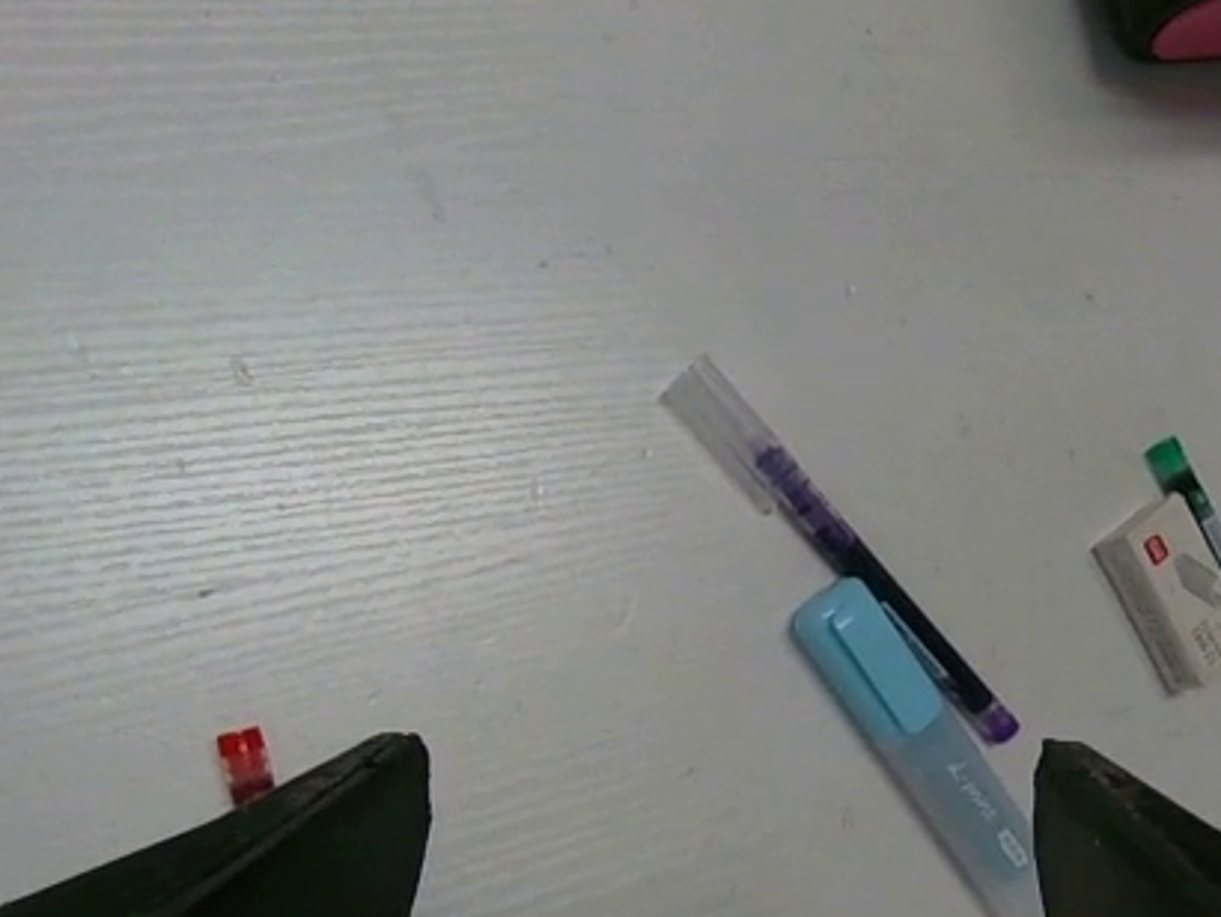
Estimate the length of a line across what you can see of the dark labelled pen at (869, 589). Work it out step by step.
Physical size ~ 13.8 cm
Endpoints: (683, 376), (1000, 739)
Size in the image = sqrt((1000 - 683)**2 + (739 - 376)**2) = 482 px
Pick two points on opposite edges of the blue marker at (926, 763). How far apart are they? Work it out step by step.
Physical size ~ 2.2 cm
Endpoints: (900, 782), (965, 735)
Size in the image = sqrt((965 - 900)**2 + (782 - 735)**2) = 80 px
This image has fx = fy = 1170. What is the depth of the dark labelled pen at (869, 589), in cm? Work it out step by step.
Distance from the camera = focal length * physical size / size in the image = 1170 * 13.8 / 482 = 33.5 cm
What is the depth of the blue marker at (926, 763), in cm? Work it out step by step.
Distance from the camera = focal length * physical size / size in the image = 1170 * 2.2 / 80 = 32.2 cm
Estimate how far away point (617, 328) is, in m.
0.309
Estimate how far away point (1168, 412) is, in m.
0.391
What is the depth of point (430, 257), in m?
0.290
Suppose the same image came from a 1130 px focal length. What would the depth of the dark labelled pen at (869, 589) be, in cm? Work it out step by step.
Distance from the camera = focal length * physical size / size in the image = 1130 * 13.8 / 482 = 32.4 cm
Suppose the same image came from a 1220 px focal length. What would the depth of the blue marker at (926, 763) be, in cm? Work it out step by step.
Distance from the camera = focal length * physical size / size in the image = 1220 * 2.2 / 80 = 33.5 cm
